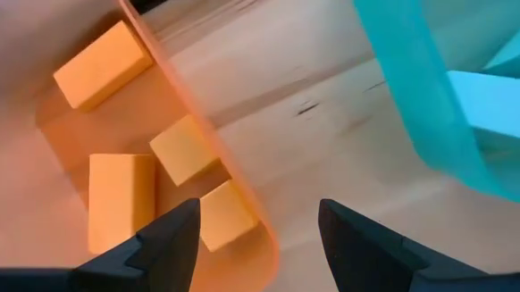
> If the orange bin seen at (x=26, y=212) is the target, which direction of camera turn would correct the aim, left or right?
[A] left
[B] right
A
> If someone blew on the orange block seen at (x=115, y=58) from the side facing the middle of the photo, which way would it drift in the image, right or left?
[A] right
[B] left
B
